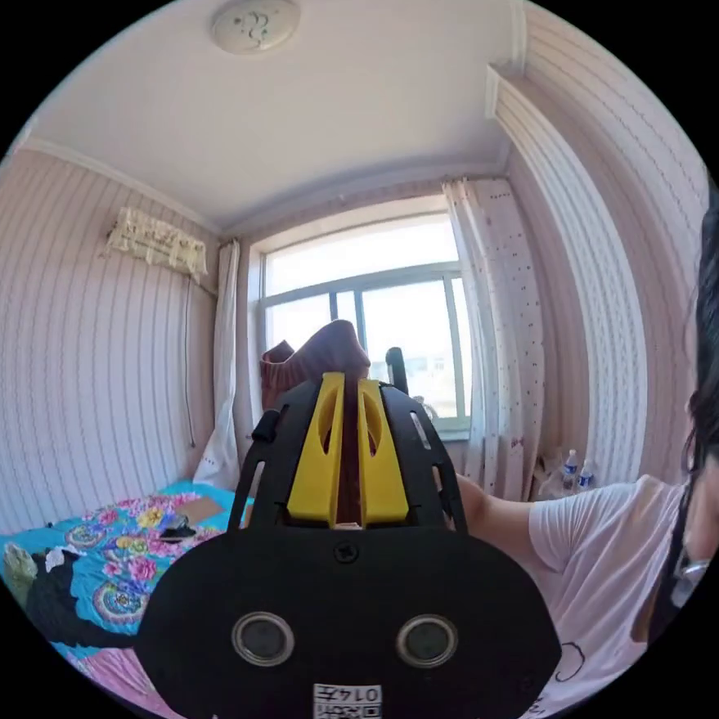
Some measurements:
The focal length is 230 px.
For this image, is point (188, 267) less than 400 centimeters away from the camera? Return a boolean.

true

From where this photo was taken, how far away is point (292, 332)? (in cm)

It's roughly 217.9 centimeters from the lens.

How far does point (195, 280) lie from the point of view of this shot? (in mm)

Approximately 1821 millimeters.

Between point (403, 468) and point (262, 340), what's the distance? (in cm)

The distance is about 234.2 centimeters.

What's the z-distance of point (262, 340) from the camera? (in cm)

Estimated at 218.6 centimeters.

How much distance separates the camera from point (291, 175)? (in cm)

The camera is 165.5 centimeters from point (291, 175).

